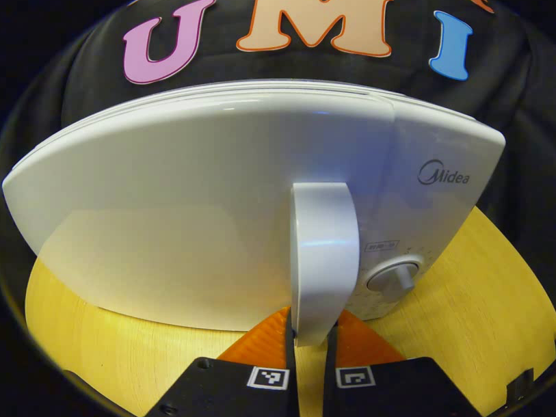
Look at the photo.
In this image, the depth of the white boxy microwave oven at pixel (203, 200) is roughly 8.2 cm.
Seen from the camera, the white curved plastic door handle at pixel (323, 258) lies at a depth of 6.0 cm.
The image puts point (327, 288) at a depth of 6.2 cm.
Measured from the camera, the farther of point (200, 360) and point (472, 90) is point (472, 90).
Measured in 3D, the distance from the white curved plastic door handle at pixel (323, 258) to the white boxy microwave oven at pixel (203, 200) is 5.2 cm.
